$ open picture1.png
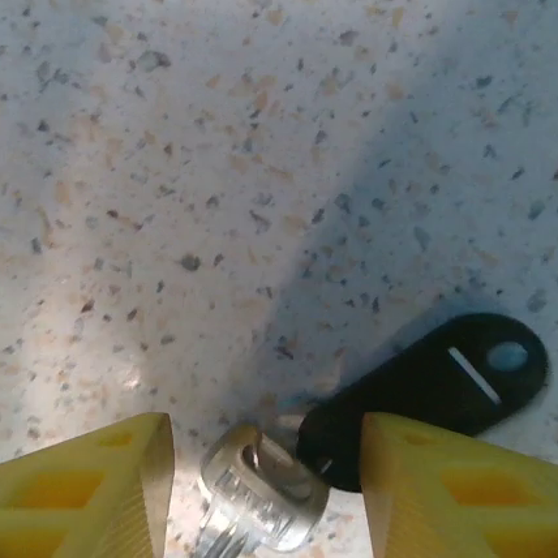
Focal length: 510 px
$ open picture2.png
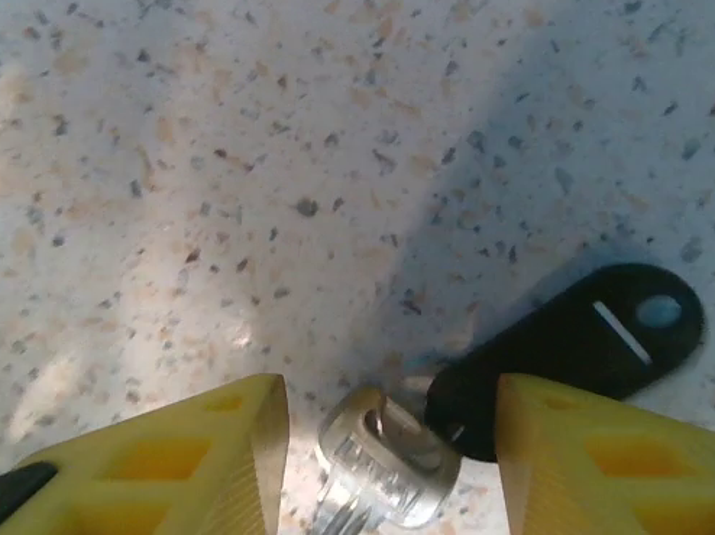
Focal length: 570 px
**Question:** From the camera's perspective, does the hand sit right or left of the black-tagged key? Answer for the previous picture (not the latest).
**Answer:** left

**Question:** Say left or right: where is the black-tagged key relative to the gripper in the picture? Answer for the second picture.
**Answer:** right

